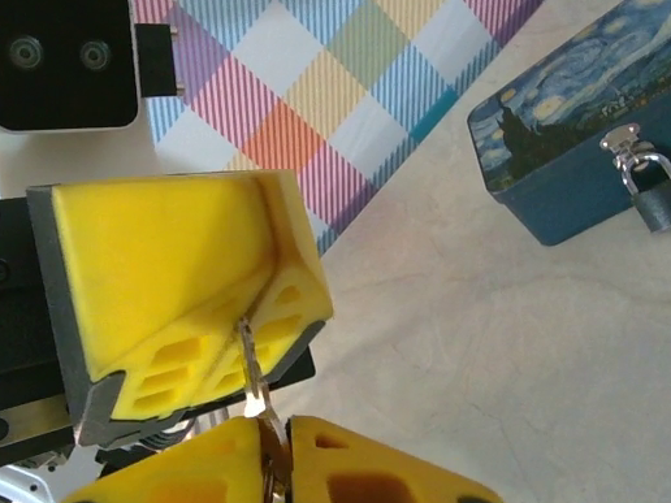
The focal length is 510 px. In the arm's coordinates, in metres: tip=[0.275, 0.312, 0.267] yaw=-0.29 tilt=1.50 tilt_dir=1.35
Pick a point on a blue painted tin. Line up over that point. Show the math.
Blue painted tin: pixel (567, 155)
Where the gripper would land: (276, 446)
Offset right in the picture ~ 0.107 m
Offset up in the picture ~ 0.266 m
Picture right, in the arm's axes = (cos(yaw), sin(yaw)) = (cos(-0.29), sin(-0.29)) = (0.958, -0.286)
Picture up, in the arm's axes = (-sin(yaw), cos(yaw)) = (0.286, 0.958)
Move = offset right * picture right + offset up * picture up = 0.107 * (0.958, -0.286) + 0.266 * (0.286, 0.958) = (0.179, 0.224) m
Target = tip + move = (0.275, 0.312) + (0.179, 0.224) = (0.454, 0.536) m
Distance to move = sqrt(0.179**2 + 0.224**2) = 0.287 m
Lined up before the move (within 0.02 m)? 0.287 >= 0.02, so no
